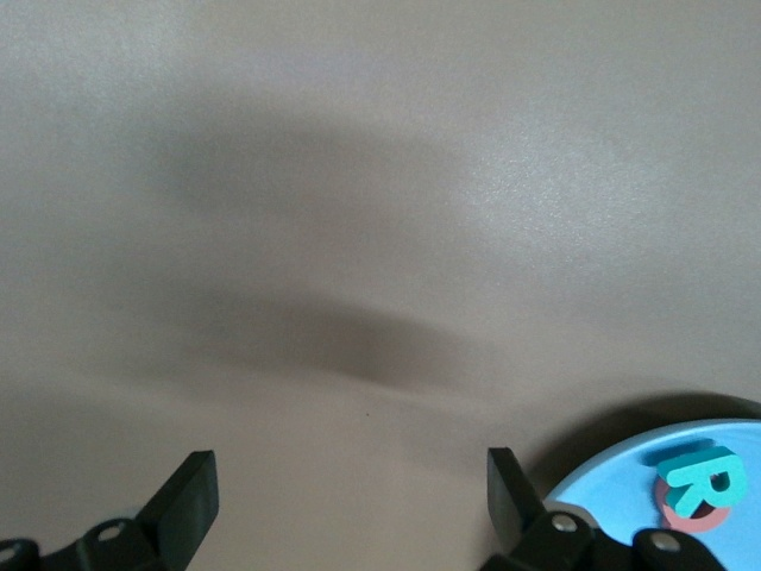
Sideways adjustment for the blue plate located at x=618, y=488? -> 12.5 centimeters right, more or less.
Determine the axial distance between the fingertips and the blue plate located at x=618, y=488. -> Still 5.0 centimeters.
